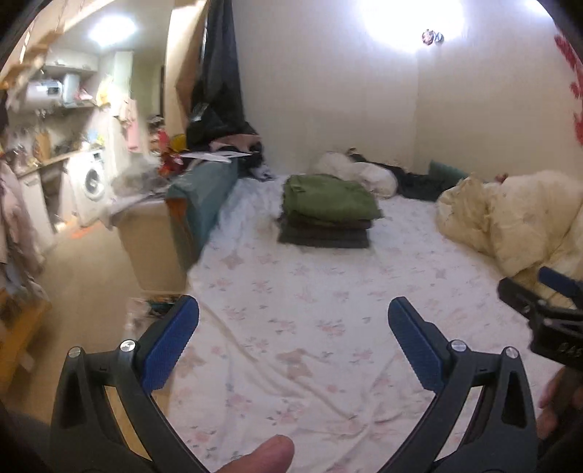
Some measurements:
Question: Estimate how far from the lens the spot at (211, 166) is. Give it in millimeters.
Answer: 727

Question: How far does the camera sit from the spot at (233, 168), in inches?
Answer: 44.5

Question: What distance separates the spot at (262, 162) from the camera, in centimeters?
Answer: 142.9

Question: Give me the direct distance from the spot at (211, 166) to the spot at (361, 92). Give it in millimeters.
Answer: 1430

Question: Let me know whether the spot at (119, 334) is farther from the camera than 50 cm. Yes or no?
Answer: yes

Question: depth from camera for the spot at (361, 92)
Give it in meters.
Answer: 1.469

